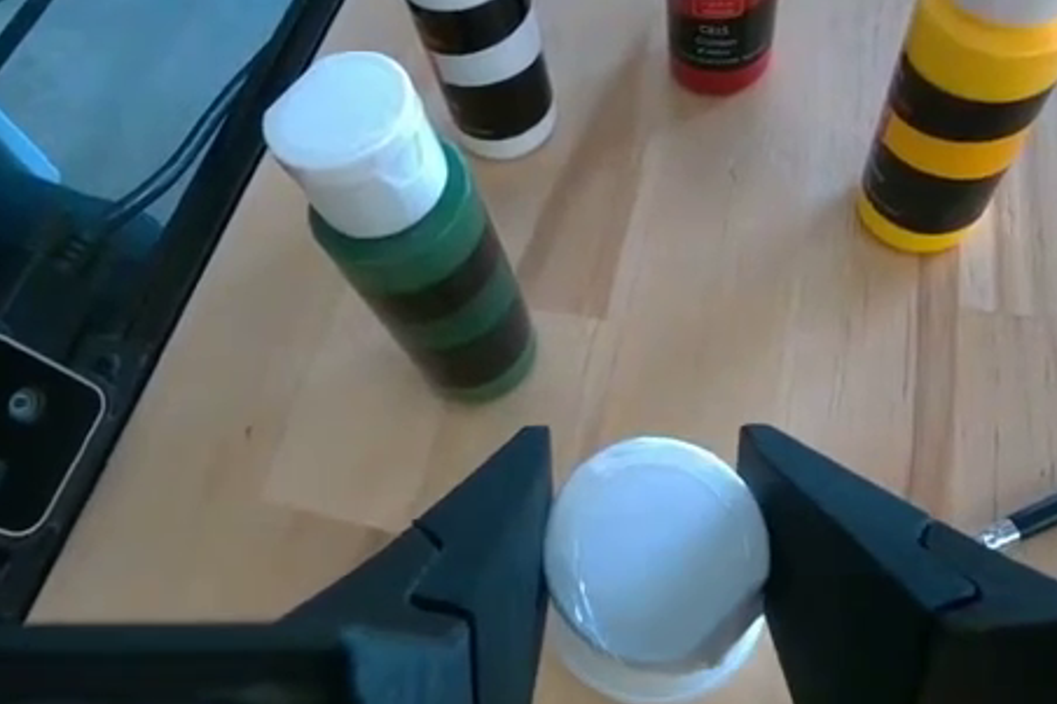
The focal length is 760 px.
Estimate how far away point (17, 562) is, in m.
0.199
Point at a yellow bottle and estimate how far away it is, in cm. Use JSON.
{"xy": [1004, 10], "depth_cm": 14.4}
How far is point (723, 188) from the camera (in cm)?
23.1
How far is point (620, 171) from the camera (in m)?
0.239
